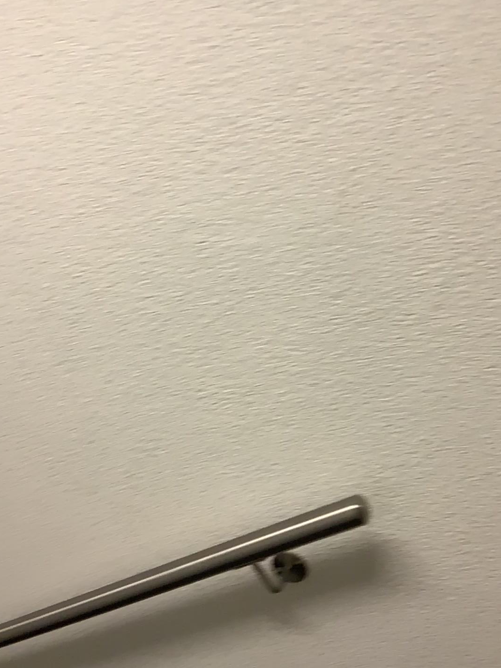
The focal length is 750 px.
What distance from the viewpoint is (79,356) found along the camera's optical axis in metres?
1.17

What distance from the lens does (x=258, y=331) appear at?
1.05 meters

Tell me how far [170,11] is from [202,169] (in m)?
0.19

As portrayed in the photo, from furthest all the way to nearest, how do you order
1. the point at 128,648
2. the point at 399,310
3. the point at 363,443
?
the point at 128,648
the point at 363,443
the point at 399,310

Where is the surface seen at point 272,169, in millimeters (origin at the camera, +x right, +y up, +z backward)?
(28, 209, -951)

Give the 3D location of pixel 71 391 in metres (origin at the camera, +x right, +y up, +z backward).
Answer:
(-0.28, -0.09, -1.18)

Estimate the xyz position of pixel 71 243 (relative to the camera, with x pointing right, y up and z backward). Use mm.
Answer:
(-259, 132, -1096)

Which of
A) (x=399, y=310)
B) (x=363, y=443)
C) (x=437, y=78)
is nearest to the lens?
(x=437, y=78)

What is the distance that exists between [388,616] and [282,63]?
814 millimetres

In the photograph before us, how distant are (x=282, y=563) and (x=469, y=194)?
0.63 meters

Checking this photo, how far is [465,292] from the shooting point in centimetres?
92

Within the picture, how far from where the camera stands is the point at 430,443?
102cm

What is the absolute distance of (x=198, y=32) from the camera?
916 mm

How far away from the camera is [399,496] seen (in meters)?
1.07

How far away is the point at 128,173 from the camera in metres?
1.03

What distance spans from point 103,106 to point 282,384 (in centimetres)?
45

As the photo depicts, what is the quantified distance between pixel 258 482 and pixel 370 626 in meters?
0.29

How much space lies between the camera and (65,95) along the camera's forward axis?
102 centimetres

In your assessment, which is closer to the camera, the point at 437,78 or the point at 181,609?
the point at 437,78

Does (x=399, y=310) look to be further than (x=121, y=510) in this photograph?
No

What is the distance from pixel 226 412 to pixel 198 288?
193 mm

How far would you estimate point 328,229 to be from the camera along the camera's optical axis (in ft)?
3.14

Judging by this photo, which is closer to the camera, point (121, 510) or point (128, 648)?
point (121, 510)
